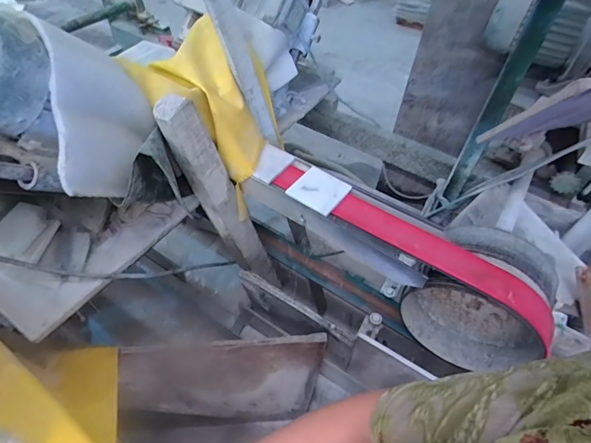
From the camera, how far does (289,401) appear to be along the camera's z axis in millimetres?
1076

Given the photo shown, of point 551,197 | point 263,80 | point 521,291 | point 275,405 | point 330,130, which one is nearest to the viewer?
point 521,291

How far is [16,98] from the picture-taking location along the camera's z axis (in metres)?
0.482

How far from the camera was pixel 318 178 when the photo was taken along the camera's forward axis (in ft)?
2.598

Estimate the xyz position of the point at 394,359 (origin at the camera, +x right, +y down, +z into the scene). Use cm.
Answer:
(20.6, 28.6, 77.7)

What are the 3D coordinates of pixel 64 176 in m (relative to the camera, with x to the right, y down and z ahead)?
(-0.308, -0.060, 0.500)

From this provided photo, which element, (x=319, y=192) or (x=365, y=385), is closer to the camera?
(x=319, y=192)

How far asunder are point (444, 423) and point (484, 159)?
1.150 meters

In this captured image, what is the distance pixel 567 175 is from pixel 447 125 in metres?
0.500

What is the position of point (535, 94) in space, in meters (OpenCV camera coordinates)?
(0.716, -0.379, 1.114)

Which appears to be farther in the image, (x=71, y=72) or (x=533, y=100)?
(x=533, y=100)

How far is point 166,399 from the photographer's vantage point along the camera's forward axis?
95.1cm

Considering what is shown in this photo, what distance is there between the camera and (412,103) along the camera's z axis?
57.18 inches

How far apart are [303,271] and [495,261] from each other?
47.9 cm

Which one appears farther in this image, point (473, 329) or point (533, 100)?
point (533, 100)

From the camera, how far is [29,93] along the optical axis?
19.34 inches

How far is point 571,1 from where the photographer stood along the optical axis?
943 mm

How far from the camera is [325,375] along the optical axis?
3.623 ft

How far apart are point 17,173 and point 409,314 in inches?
31.62

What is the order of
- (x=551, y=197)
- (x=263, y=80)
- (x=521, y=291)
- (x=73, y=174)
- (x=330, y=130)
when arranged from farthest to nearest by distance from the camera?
1. (x=330, y=130)
2. (x=551, y=197)
3. (x=263, y=80)
4. (x=521, y=291)
5. (x=73, y=174)

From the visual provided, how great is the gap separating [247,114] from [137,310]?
980 mm

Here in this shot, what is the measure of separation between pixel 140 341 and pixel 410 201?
4.202 feet

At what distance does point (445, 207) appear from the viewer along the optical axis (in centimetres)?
118.9
